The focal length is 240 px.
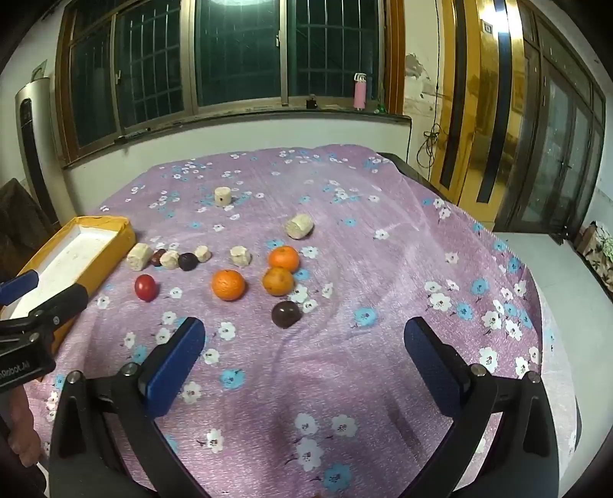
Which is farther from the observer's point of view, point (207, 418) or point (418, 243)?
point (418, 243)

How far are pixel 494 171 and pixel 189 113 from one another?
1912 mm

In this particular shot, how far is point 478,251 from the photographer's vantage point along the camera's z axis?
0.25m

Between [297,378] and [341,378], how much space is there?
0.115 ft

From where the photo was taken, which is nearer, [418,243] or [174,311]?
[174,311]

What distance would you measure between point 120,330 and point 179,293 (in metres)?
0.09

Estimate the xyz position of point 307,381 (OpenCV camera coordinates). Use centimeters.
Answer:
(0.2, 10.1, 16.5)

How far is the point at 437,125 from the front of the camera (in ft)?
3.77

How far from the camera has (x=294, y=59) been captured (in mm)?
1051

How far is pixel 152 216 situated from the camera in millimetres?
399

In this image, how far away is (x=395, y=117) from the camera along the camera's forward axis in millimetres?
1140

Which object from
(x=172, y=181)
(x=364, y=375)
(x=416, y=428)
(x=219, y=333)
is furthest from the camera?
(x=172, y=181)

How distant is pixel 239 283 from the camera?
233 millimetres

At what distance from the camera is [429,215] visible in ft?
1.19

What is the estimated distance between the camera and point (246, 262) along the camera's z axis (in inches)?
11.09

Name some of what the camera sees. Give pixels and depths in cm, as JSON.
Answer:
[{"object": "red tomato", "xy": [146, 287], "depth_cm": 22.3}, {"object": "dark plum", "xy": [286, 314], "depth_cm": 20.8}]

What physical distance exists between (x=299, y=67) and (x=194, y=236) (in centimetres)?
137.7

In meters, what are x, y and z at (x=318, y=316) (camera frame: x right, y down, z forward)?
(0.014, 0.061, 0.221)
